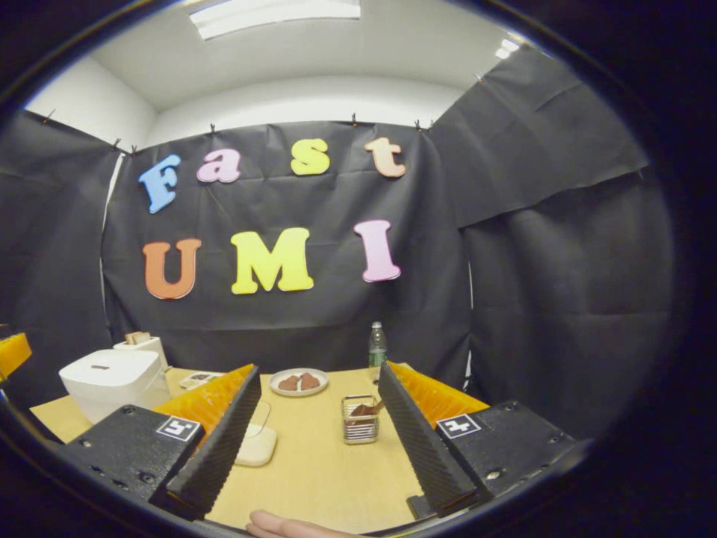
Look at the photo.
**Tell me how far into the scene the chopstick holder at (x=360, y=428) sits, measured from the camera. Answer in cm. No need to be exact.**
40cm

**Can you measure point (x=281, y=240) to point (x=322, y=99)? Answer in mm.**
1234mm

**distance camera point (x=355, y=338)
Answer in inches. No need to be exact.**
39in

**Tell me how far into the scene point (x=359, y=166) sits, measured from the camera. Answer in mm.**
1115mm

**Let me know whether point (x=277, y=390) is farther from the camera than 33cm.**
yes

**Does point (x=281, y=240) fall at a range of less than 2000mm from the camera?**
yes

